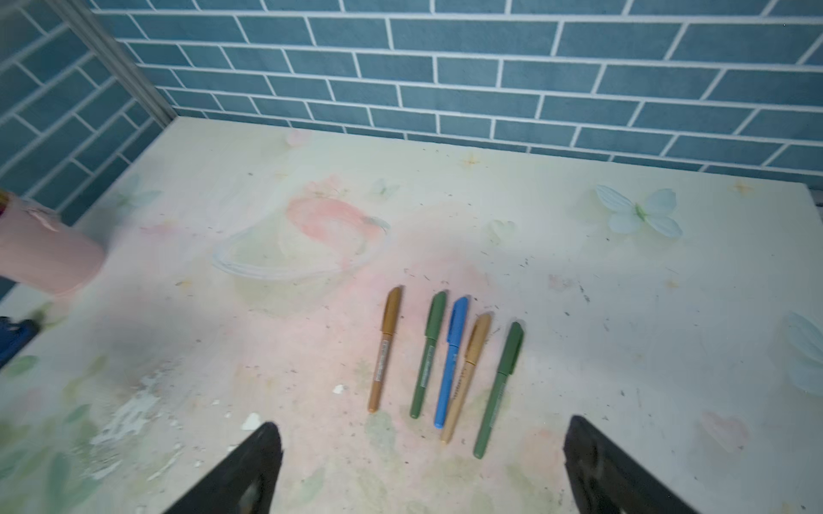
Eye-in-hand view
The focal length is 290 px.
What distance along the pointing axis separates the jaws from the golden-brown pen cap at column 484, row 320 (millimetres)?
222 millimetres

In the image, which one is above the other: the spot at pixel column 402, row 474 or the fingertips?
The fingertips

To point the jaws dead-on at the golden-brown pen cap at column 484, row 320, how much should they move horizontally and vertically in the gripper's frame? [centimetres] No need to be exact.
Right 8 centimetres, then down 12 centimetres

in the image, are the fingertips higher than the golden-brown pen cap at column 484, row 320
No

